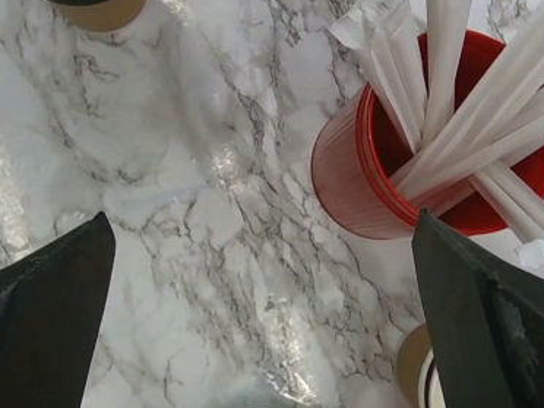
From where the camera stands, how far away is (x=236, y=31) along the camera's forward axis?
1.417 feet

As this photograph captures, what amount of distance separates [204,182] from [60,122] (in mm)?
112

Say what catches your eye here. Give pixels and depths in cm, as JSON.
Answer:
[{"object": "red cup", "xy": [361, 176], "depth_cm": 30.1}]

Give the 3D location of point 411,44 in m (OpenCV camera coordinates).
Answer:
(0.064, -0.073, 0.256)

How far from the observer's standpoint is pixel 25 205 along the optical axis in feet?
1.33

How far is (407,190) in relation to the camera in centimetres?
35.9

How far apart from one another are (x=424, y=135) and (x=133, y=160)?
0.677ft

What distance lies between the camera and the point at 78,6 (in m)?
0.33

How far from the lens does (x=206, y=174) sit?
0.42 m

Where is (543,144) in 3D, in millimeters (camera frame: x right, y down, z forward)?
(144, -32, 298)

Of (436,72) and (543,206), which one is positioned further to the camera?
(436,72)

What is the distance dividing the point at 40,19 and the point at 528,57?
1.110 feet

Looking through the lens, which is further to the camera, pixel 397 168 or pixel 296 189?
pixel 296 189

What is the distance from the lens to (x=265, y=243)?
1.383 ft

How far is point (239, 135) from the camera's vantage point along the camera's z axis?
0.43 meters

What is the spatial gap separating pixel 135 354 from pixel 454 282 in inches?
12.97

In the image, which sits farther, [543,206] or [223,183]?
[223,183]

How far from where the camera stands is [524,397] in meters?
0.08
